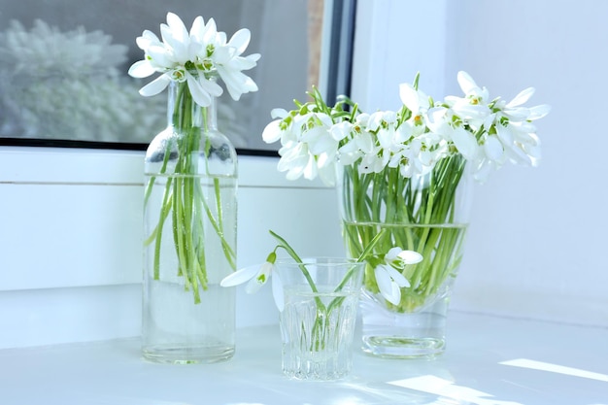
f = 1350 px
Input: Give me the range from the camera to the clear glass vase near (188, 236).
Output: ~33.2 in
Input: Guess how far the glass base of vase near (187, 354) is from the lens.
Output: ~33.2 in
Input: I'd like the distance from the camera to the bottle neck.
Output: ~33.4 in
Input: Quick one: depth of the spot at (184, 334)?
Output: ~33.3 in
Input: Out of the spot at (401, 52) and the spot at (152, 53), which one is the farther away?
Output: The spot at (401, 52)
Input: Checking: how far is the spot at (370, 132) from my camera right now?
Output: ~33.4 in
